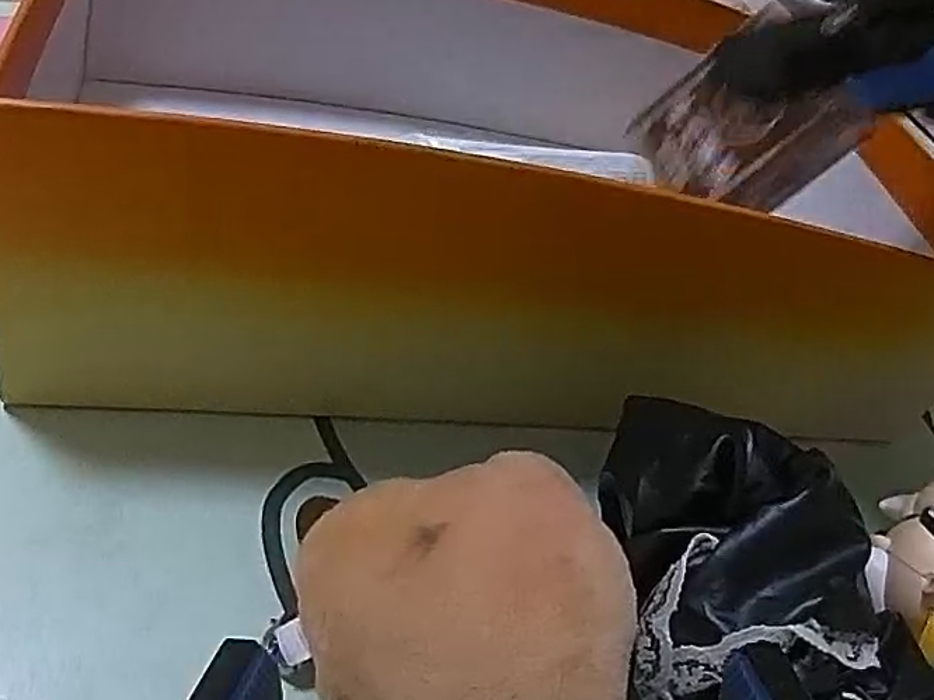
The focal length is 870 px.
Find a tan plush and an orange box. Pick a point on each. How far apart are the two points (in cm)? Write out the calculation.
Tan plush: at (464, 610), depth ≈ 12.3 cm
Orange box: at (401, 281), depth ≈ 14.9 cm
Gap across the image ≈ 5.4 cm
Depth gap = 14.9 − 12.3 = 2.6 cm
Total distance = √(gap across the image² + depth gap²) = √(5.4² + 2.6²) = 6.0 cm
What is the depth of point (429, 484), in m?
0.137
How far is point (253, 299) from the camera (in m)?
0.145
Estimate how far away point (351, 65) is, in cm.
22.4
